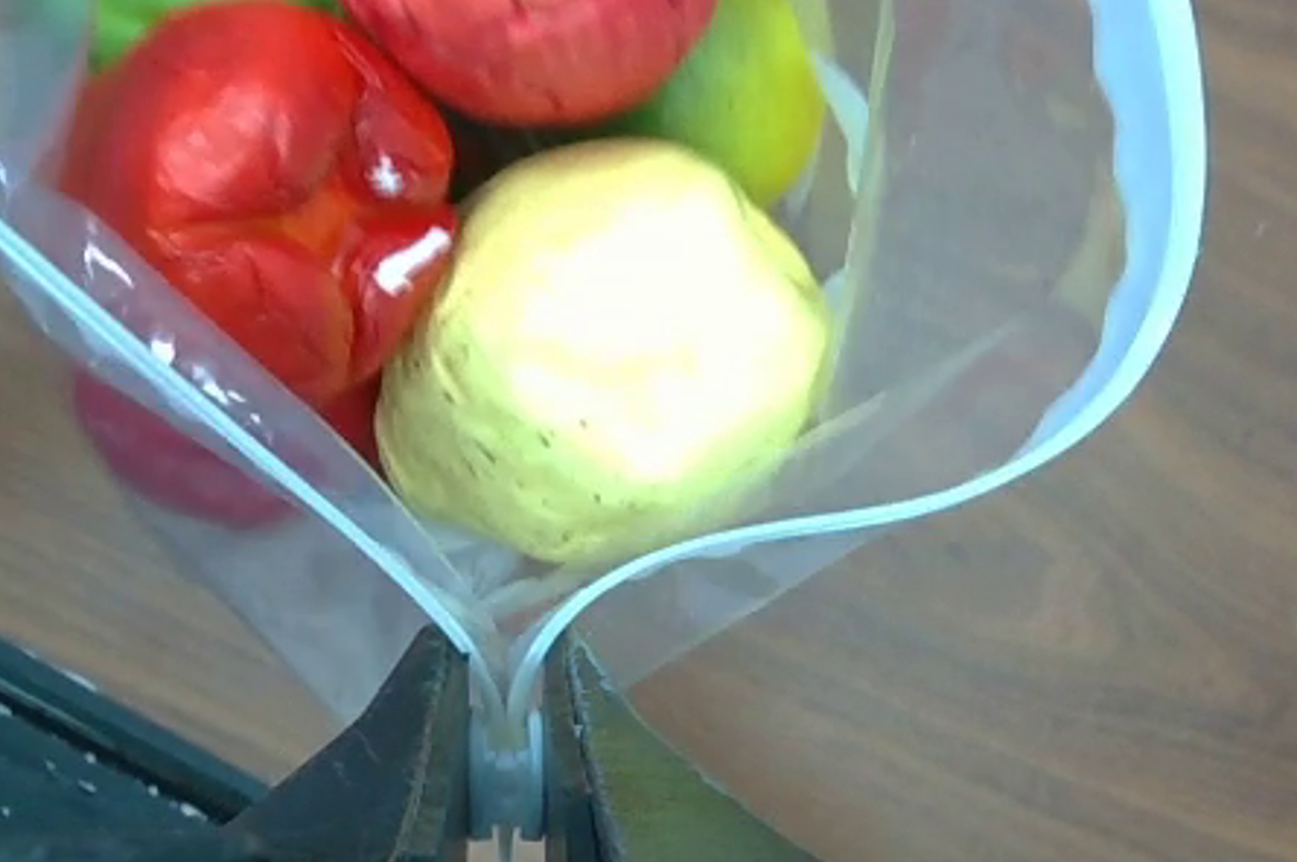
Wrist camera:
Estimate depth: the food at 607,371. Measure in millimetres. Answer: 180 millimetres
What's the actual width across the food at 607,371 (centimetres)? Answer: 6.3 centimetres
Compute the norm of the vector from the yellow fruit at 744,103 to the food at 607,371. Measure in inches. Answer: 2.5 inches
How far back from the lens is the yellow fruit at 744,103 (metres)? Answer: 0.205 metres
